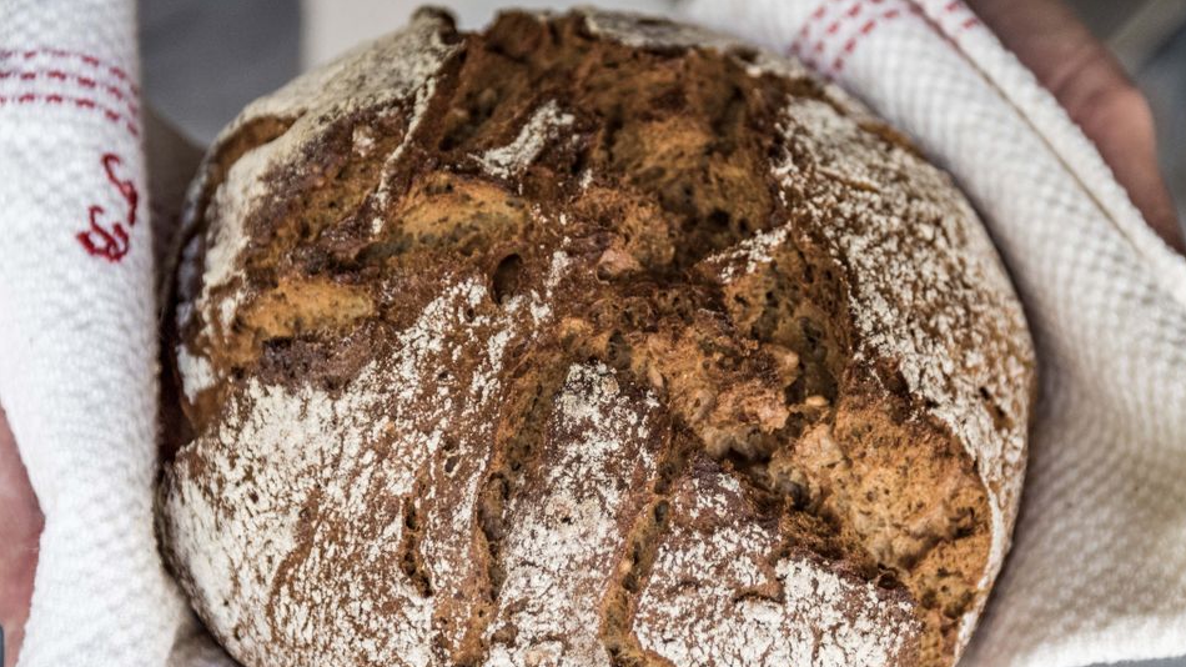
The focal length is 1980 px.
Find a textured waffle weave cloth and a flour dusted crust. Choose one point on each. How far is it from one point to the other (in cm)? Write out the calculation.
Textured waffle weave cloth: pixel (1107, 536), depth ≈ 56.4 cm
Flour dusted crust: pixel (587, 421), depth ≈ 52.4 cm
Difference in the image plane ≈ 15.1 cm
Depth difference = 56.4 - 52.4 = 4.0 cm
Distance = √(difference in the image plane² + depth difference²) = √(15.1² + 4.0²) = 15.6 cm
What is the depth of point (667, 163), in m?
0.55
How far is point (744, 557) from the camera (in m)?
0.52
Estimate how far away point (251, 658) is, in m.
0.56
